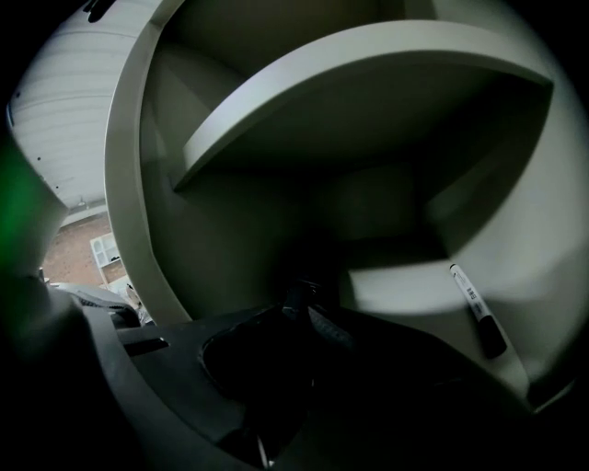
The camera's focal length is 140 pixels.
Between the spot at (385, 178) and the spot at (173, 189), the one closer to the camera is the spot at (173, 189).
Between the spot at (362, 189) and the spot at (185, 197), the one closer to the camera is the spot at (185, 197).
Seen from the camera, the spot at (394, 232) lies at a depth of 0.33 m.
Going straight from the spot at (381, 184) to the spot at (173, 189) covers 0.40 m.
